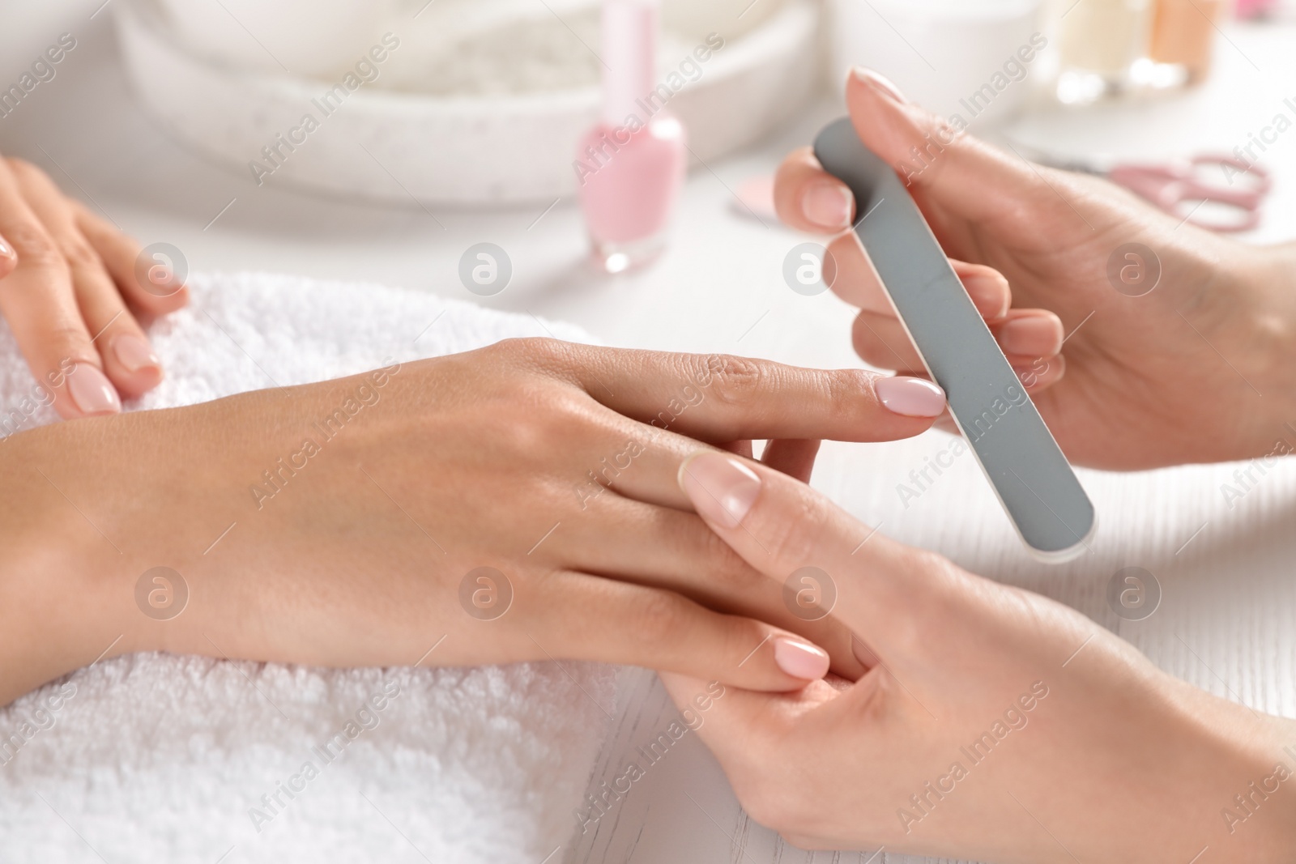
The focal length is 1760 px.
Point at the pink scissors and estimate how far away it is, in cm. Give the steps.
Location: (1189, 185)
Edge pixels: (1038, 159), (1264, 198)
Size in the image = sqrt((1264 - 1038)^2 + (198 - 159)^2) = 229 px
True size ≈ 7.7 cm
Depth = focal length * true size / size in the image = 1760 * 7.7 / 229 = 59.2 cm
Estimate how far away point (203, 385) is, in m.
0.445
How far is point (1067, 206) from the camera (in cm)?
46.3
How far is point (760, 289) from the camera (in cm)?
56.3
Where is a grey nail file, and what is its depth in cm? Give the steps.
Location: (962, 355)
Edge pixels: (833, 122), (1075, 553)
Size in the image = sqrt((1075 - 833)^2 + (553 - 122)^2) = 494 px
True size ≈ 11.2 cm
Depth = focal length * true size / size in the image = 1760 * 11.2 / 494 = 39.9 cm
